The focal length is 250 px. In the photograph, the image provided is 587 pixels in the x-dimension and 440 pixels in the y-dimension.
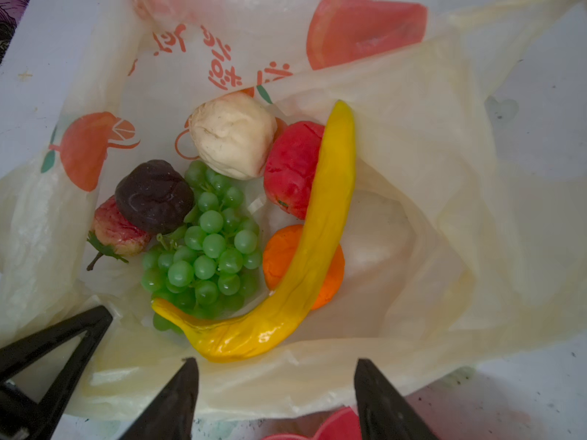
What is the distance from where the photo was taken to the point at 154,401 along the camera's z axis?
6.7cm

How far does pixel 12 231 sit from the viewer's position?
11.6cm

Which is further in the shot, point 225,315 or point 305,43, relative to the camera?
point 225,315

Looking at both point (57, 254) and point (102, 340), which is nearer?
point (57, 254)

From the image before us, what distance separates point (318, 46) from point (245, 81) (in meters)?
0.052

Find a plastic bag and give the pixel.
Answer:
[447,171]

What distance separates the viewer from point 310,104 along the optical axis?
18.4 centimetres

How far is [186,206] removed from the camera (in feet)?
0.674

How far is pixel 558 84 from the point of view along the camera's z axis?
24.6 centimetres

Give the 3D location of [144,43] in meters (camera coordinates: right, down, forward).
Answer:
(-0.088, -0.097, 0.145)

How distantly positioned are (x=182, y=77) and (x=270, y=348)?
18.3cm

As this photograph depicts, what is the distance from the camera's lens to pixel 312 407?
0.136 m

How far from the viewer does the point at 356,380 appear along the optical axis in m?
0.090

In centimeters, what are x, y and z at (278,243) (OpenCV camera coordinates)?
(-1.3, 1.8, 19.7)

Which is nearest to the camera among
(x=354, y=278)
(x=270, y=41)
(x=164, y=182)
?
(x=270, y=41)

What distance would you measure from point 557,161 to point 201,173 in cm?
31.5

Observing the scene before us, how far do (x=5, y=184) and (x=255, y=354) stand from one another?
169mm

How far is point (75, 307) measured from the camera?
0.486 feet
